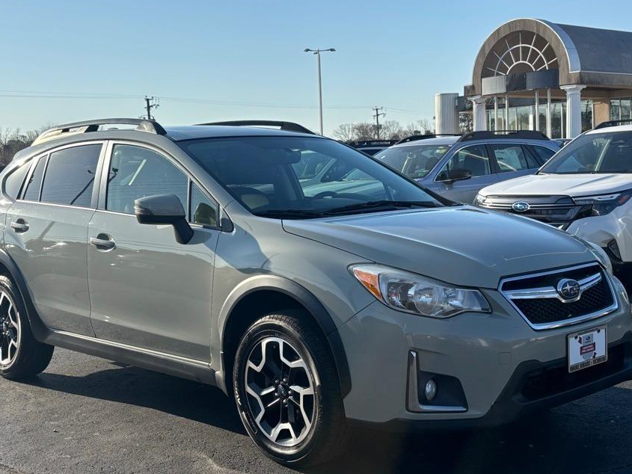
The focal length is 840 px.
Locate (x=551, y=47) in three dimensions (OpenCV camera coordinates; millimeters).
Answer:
(10520, -8472, 38044)

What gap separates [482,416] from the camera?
371 centimetres

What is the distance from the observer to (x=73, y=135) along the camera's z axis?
5.77m

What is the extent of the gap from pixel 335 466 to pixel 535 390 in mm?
1062

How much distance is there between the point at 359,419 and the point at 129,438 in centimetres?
157

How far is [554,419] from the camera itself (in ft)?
15.8

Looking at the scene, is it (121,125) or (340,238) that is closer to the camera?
(340,238)

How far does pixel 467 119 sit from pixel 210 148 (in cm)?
5584

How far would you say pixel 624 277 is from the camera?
9.29 m

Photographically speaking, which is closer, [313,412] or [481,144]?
[313,412]

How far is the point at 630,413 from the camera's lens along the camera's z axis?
4.87m

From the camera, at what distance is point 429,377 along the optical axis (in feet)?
12.2

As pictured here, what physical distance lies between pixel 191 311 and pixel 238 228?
54 centimetres

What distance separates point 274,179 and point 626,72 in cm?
3773

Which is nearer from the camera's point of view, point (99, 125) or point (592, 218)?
point (99, 125)

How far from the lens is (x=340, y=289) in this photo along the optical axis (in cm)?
389

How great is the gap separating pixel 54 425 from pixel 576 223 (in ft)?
17.6

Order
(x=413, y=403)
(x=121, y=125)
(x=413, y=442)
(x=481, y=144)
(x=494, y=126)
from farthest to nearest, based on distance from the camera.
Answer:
1. (x=494, y=126)
2. (x=481, y=144)
3. (x=121, y=125)
4. (x=413, y=442)
5. (x=413, y=403)

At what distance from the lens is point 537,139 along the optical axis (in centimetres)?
1336

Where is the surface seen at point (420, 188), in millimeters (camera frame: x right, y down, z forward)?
(690, -323, 5595)

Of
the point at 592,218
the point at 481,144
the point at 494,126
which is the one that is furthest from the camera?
the point at 494,126

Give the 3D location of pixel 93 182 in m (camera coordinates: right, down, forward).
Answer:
(-1.43, -0.35, 5.41)

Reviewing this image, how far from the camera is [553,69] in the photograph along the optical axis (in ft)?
125
